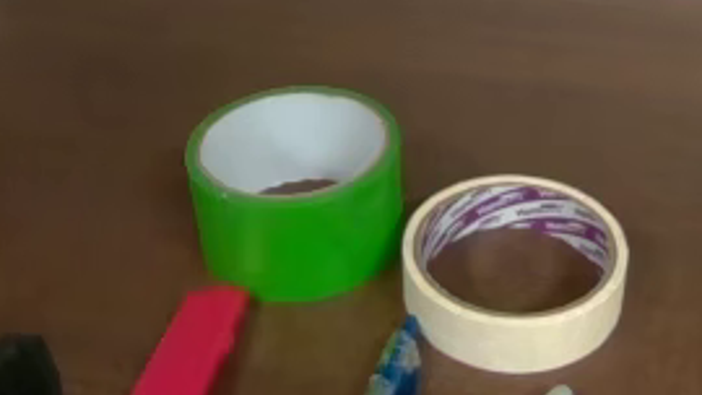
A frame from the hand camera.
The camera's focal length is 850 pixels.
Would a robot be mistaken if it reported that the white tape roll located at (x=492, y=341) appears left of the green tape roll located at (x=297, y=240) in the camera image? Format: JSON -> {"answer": "yes"}
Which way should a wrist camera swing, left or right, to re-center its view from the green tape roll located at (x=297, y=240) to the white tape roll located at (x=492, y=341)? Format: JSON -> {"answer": "right"}
